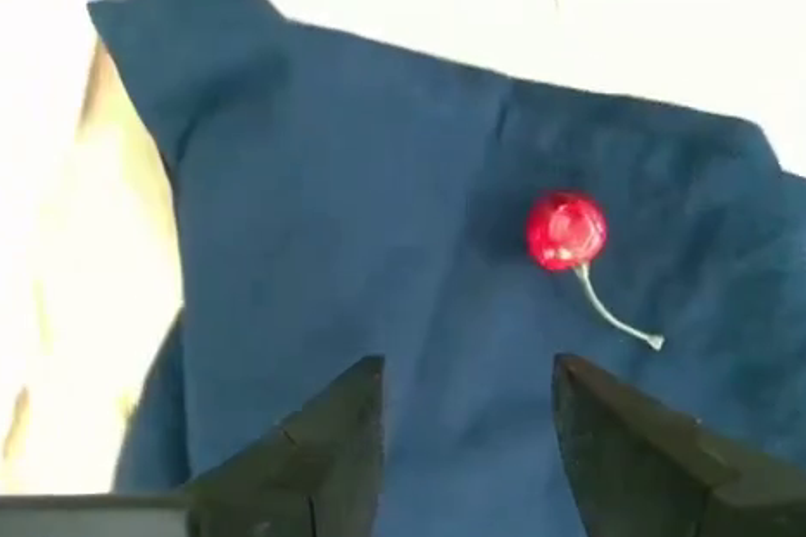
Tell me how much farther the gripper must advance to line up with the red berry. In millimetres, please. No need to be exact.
52 mm
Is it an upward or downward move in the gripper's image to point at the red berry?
up
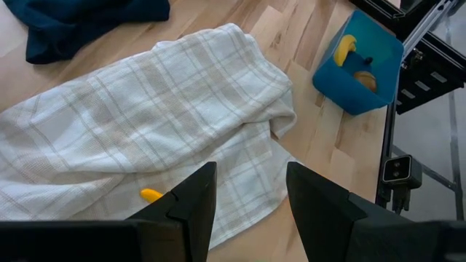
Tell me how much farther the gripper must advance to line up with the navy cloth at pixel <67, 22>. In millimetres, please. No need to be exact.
217 mm
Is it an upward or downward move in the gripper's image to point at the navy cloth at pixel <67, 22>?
up
